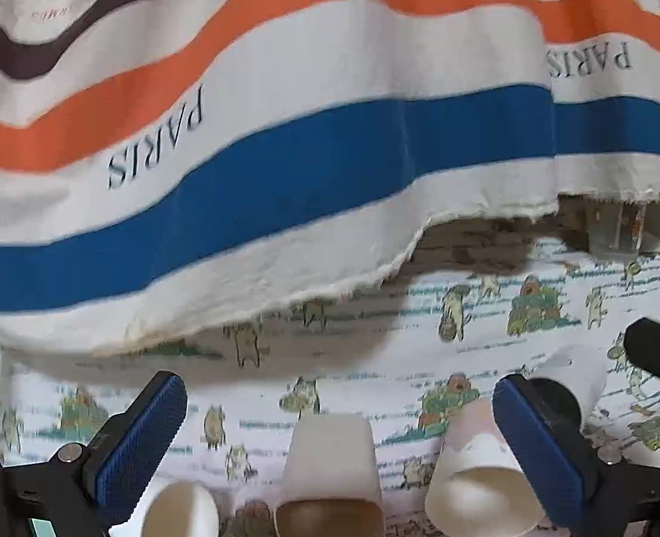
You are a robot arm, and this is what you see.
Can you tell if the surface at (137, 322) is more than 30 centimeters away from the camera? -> no
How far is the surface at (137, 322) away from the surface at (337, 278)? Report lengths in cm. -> 14.7 centimeters
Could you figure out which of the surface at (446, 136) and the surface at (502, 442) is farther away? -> the surface at (446, 136)
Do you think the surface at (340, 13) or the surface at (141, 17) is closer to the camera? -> the surface at (340, 13)
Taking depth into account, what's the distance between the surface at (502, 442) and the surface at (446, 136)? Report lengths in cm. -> 23.3 centimeters
